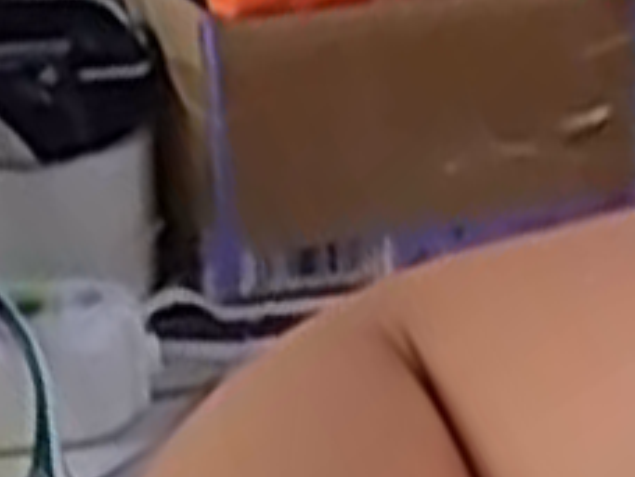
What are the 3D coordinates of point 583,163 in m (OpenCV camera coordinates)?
(0.077, -0.022, 0.651)

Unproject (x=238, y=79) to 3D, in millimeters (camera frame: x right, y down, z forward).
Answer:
(-22, -45, 617)

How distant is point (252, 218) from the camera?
62.7 centimetres

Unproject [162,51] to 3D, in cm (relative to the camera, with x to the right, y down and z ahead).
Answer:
(-4.5, -5.4, 63.6)

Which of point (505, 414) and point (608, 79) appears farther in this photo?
point (608, 79)

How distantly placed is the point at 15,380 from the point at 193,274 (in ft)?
0.391

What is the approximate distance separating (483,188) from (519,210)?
0.041 feet

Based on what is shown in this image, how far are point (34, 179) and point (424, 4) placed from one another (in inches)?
4.85

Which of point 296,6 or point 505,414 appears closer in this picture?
point 505,414

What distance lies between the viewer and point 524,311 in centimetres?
38.4

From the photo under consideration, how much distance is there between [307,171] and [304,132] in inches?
0.45

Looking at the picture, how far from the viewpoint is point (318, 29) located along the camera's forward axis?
626 mm

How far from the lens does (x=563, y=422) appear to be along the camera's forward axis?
36.3 cm

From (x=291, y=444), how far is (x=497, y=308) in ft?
0.146

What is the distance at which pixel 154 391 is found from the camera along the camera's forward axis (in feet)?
1.830

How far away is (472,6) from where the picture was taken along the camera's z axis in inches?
25.15

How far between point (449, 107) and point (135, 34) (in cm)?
9.7

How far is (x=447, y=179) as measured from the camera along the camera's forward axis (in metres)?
0.640

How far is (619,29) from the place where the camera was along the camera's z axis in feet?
2.124

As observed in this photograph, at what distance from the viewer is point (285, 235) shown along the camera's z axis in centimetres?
63.2
